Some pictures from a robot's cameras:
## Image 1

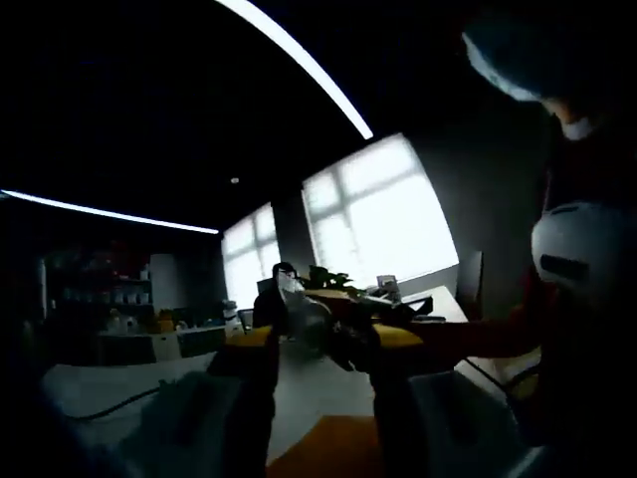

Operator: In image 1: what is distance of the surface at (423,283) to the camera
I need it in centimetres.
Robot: 223 cm, roughly.
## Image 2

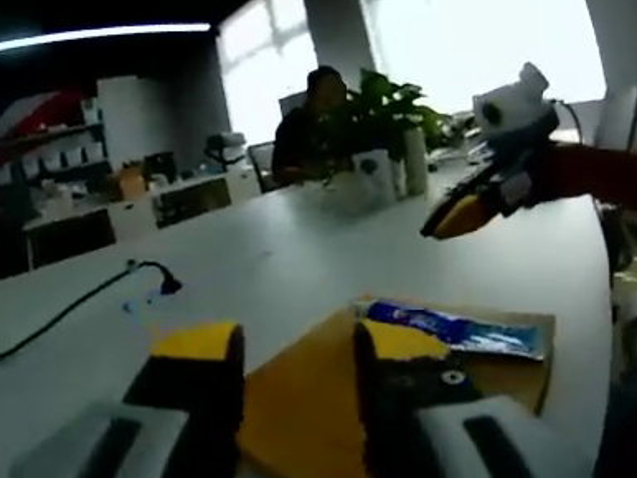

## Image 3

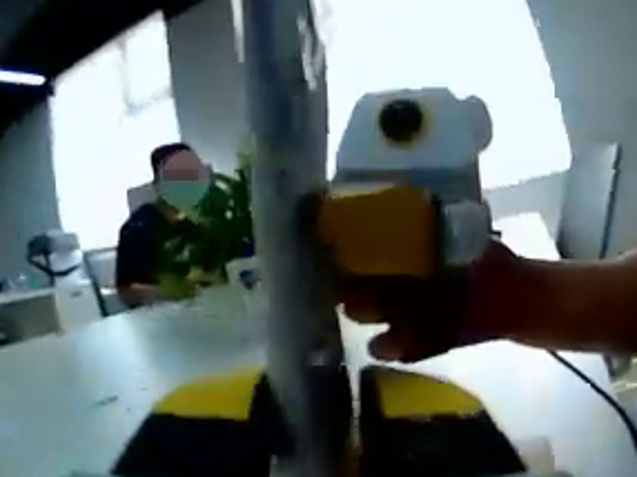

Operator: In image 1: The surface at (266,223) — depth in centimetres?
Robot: Maybe 373 cm.
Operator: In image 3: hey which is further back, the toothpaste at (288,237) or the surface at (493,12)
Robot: The surface at (493,12), it's more distant.
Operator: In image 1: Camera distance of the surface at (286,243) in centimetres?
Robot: The surface at (286,243) sits about 340 cm away.
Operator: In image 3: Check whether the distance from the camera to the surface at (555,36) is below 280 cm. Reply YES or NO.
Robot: YES
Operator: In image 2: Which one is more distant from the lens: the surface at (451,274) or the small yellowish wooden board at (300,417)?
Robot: The more distant is the surface at (451,274).
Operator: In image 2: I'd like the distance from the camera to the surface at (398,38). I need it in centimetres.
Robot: It's roughly 245 cm from the lens.
